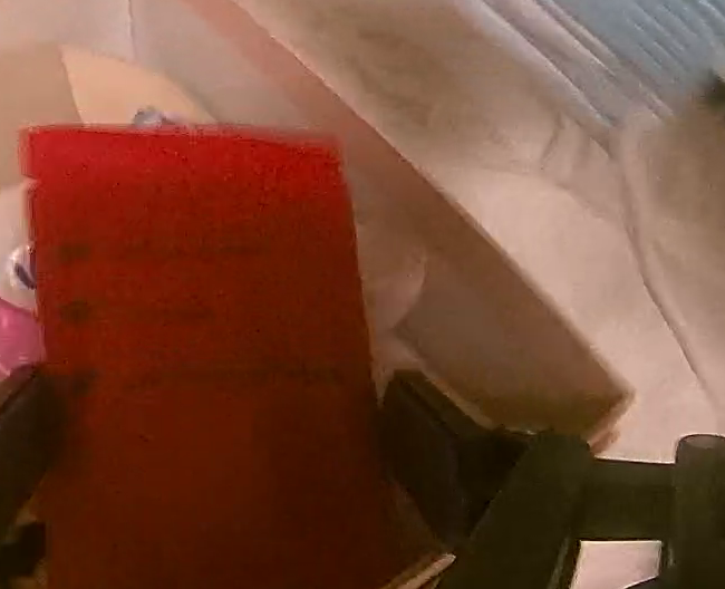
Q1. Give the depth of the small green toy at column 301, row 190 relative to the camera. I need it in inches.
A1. I can't spot any small green toy.

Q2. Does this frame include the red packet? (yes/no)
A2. yes

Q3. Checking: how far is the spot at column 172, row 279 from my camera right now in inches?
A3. About 5.2 inches.

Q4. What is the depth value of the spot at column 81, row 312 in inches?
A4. The depth is 5.0 inches.

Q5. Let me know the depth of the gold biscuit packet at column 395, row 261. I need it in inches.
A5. I don't see a gold biscuit packet.

